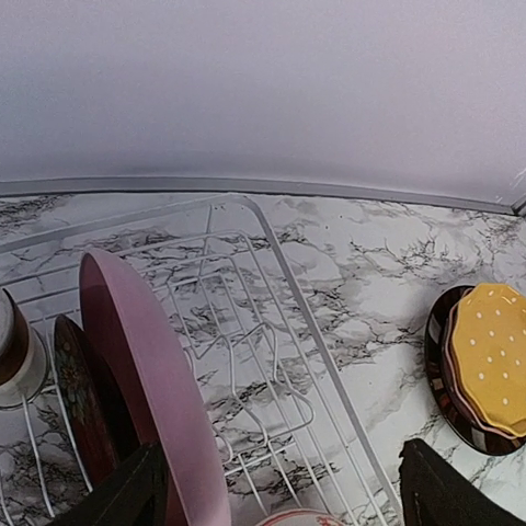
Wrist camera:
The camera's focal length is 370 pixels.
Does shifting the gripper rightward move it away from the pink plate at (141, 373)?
Yes.
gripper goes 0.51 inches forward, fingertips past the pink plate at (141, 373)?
No.
